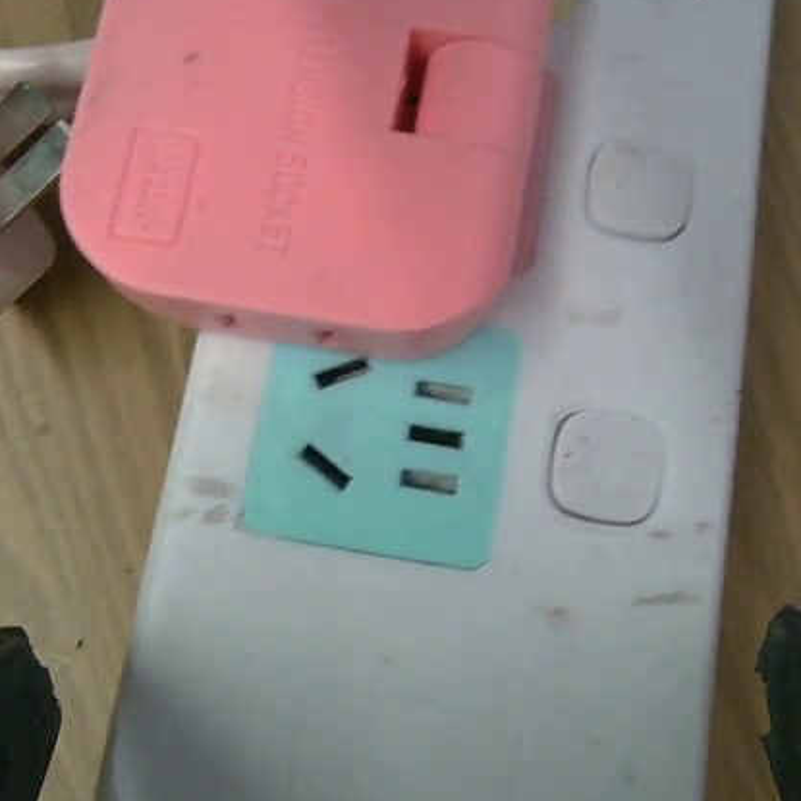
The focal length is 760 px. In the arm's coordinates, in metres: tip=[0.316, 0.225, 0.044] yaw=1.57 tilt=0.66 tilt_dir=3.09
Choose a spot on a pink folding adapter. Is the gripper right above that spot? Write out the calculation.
Pink folding adapter: at (298, 163)
Spot straight below the gripper: (405, 665)
Gap right in the image ≈ -0.013 m
Gap up in the image ≈ 0.061 m
Image right, in the arm's axes = (cos(yaw), sin(yaw)) = (cos(1.57), sin(1.57)) = (0.001, 1.000)
Image up, in the arm's axes = (-sin(yaw), cos(yaw)) = (-1.000, 0.001)
Move = gap right × image right + gap up × image up = -0.013 × (0.001, 1.000) + 0.061 × (-1.000, 0.001) = (-0.061, -0.013) m
New position = tip + move = (0.316, 0.225) + (-0.061, -0.013) = (0.255, 0.212) m
Distance to move = √((-0.061)² + (-0.013)²) = 0.062 m
Lined up (within 0.02 m)? 0.062 ≥ 0.02, so no
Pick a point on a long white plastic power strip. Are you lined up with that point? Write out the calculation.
Long white plastic power strip: at (329, 709)
Spot straight below the gripper: (405, 665)
Gap right in the image ≈ -0.009 m
Gap up in the image ≈ -0.005 m
Image right, in the arm's axes = (cos(yaw), sin(yaw)) = (cos(1.57), sin(1.57)) = (0.001, 1.000)
Image up, in the arm's axes = (-sin(yaw), cos(yaw)) = (-1.000, 0.001)
Move = gap right × image right + gap up × image up = -0.009 × (0.001, 1.000) + (-0.005) × (-1.000, 0.001) = (0.005, -0.009) m
New position = tip + move = (0.316, 0.225) + (0.005, -0.009) = (0.321, 0.216) m
Distance to move = √(0.005² + (-0.009)²) = 0.010 m
Lined up (within 0.02 m)? 0.010 < 0.02, so yes
